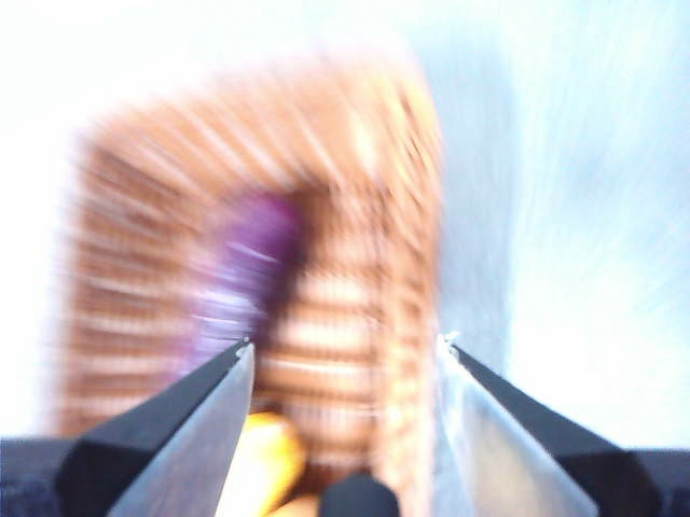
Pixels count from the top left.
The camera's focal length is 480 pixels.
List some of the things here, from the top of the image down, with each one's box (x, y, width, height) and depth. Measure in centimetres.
- brown wicker basket: [59, 59, 381, 458], 22.7 cm
- purple eggplant: [182, 194, 122, 179], 20.9 cm

